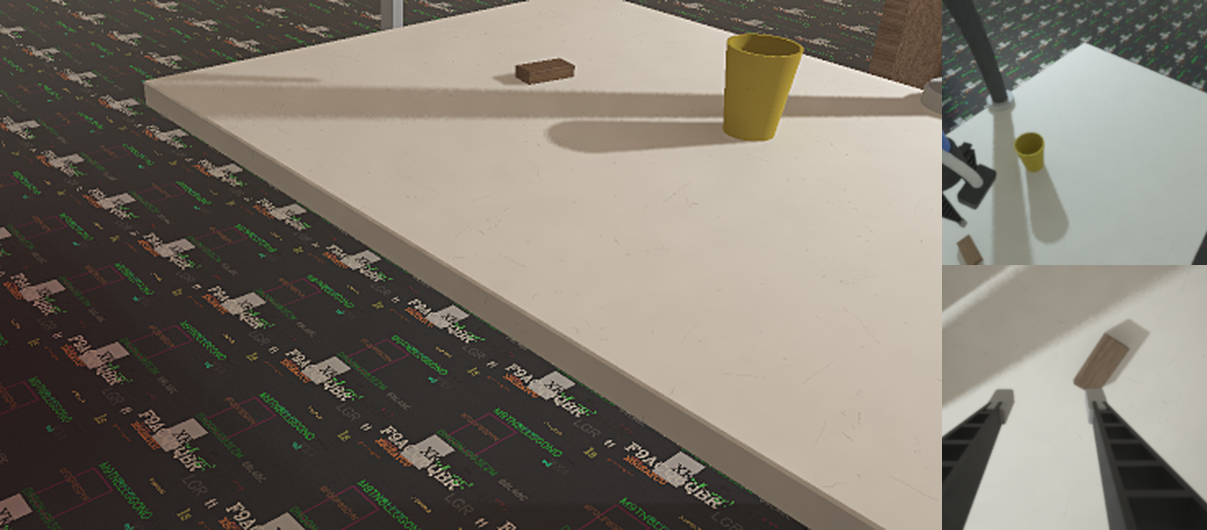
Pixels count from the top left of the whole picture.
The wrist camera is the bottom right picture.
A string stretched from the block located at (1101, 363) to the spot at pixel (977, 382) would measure 14.0 cm.
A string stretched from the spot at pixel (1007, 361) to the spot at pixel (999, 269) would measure 9.3 cm.
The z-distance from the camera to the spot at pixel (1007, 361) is 26.0 cm.
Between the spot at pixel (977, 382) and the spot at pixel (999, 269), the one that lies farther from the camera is the spot at pixel (977, 382).
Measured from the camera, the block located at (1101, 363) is 25.2 cm away.
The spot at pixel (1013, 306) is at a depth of 23.4 cm.
